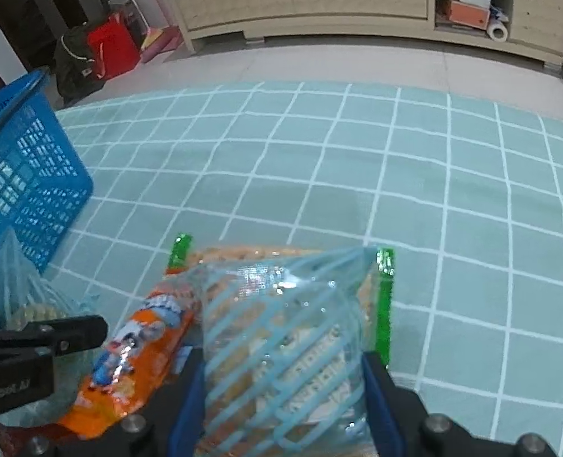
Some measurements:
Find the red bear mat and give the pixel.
I don't see the red bear mat anywhere in the frame.
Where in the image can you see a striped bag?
(283, 360)
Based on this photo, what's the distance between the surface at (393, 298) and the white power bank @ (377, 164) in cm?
This photo doesn't show any white power bank.
